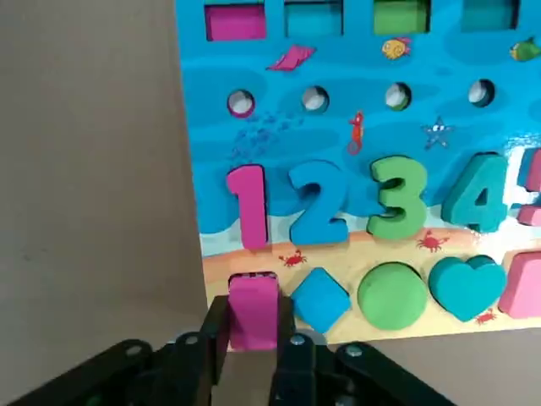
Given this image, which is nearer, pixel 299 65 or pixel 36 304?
pixel 299 65

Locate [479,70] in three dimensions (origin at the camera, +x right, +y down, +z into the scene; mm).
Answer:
(92, -61, 144)

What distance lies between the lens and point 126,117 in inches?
5.87

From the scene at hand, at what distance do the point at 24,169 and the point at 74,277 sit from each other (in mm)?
58

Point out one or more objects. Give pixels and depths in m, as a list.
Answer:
- teal heart (465, 287): 0.166 m
- green circle (390, 294): 0.166 m
- blue diamond (320, 298): 0.165 m

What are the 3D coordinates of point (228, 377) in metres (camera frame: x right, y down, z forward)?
(-0.024, 0.096, 0.184)

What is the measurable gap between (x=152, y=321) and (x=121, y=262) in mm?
37

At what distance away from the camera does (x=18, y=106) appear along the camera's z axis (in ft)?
0.48

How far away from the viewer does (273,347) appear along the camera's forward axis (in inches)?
6.06

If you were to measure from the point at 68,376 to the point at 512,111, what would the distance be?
200 millimetres

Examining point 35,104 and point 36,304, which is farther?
point 36,304

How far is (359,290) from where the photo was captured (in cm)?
16.8

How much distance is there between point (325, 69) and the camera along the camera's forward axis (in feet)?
0.46

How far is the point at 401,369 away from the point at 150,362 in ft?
0.25

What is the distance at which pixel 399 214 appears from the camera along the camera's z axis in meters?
0.16

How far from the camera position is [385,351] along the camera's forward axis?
0.18 metres

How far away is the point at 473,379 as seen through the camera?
0.635 ft

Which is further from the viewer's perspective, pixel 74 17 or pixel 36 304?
pixel 36 304
